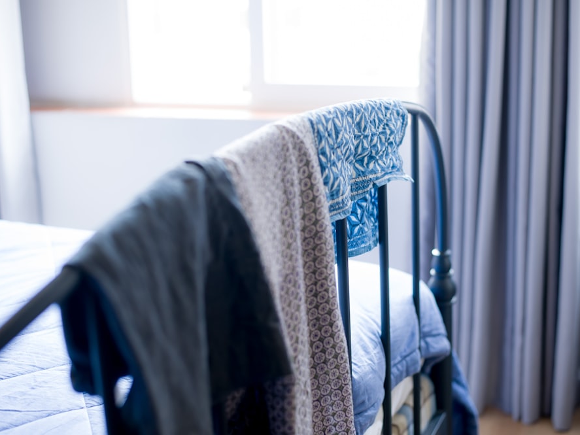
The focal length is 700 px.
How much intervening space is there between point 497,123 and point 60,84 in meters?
1.69

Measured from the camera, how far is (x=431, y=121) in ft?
4.45

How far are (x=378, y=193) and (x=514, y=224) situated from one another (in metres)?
0.97

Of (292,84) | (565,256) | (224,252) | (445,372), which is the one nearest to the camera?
(224,252)

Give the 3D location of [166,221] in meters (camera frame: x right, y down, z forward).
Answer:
(-0.11, 0.00, 0.60)

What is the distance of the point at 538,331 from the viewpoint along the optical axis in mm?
1950

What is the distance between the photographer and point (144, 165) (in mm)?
2455

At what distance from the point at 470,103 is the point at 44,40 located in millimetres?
1660

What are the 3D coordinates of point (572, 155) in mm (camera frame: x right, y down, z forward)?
(725, -159, 1783)

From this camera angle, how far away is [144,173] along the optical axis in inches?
96.8

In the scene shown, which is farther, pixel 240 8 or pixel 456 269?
pixel 240 8

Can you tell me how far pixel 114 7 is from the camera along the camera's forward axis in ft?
8.19

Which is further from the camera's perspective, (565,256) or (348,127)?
(565,256)

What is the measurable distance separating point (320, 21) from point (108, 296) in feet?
6.43

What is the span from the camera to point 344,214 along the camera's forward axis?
0.94 m

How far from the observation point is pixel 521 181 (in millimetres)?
1866

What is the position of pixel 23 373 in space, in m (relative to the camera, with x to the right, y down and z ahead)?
(-0.40, 0.24, 1.07)

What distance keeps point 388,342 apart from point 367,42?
54.5 inches

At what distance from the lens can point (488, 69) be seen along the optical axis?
1863 millimetres

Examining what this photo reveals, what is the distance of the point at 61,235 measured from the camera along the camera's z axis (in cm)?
174

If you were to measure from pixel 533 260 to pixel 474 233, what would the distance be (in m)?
0.18

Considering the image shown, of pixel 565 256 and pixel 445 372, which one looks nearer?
pixel 445 372

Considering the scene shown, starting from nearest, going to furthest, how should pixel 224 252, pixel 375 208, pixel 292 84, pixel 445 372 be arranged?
pixel 224 252
pixel 375 208
pixel 445 372
pixel 292 84
